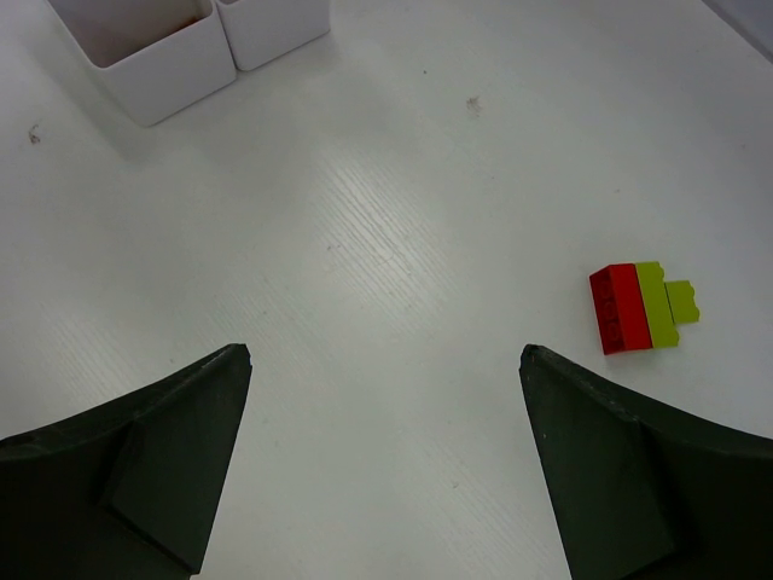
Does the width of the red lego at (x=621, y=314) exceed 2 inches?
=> No
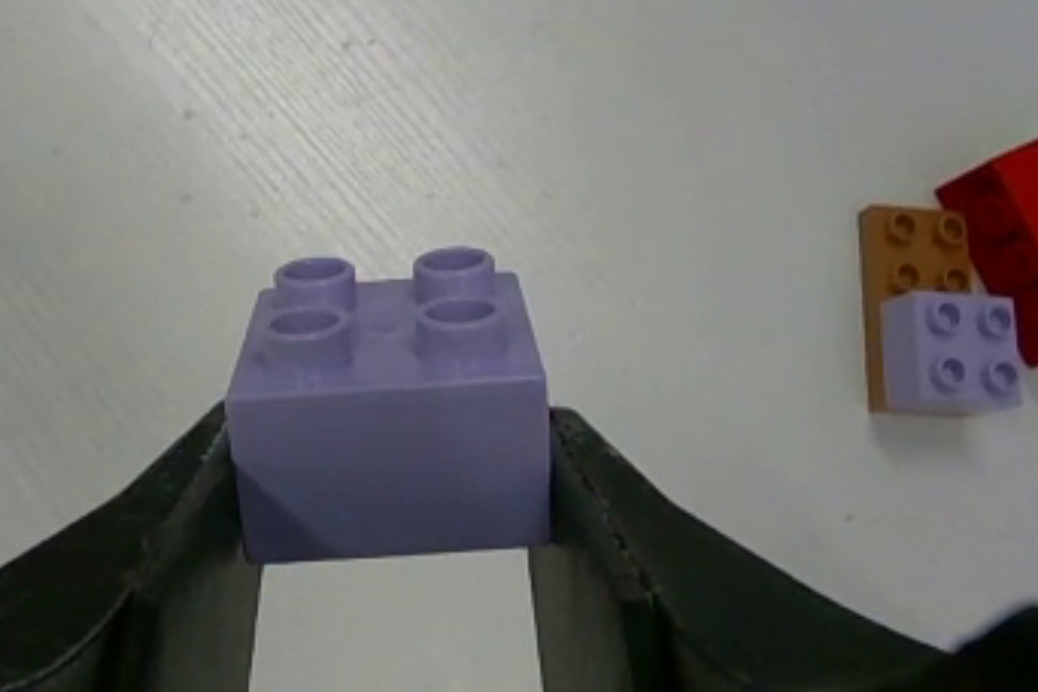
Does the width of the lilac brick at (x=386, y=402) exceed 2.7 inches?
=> No
